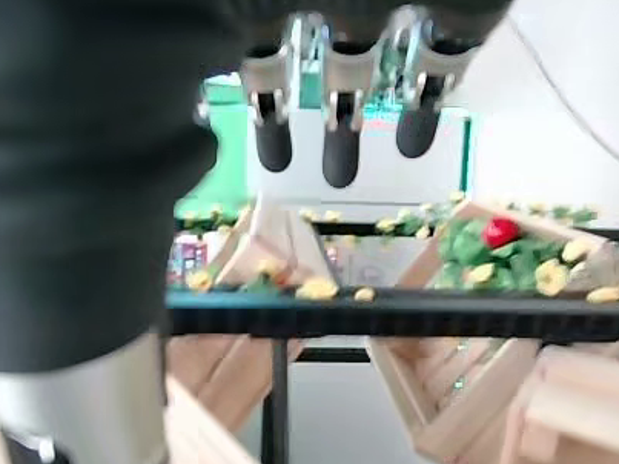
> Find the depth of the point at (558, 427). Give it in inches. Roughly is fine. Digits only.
15
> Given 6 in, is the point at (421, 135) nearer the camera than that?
No
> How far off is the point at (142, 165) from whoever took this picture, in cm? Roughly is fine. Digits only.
6
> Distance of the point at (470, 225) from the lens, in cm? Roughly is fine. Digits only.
109
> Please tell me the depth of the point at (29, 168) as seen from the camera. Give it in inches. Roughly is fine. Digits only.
2
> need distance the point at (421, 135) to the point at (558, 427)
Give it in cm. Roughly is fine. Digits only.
30
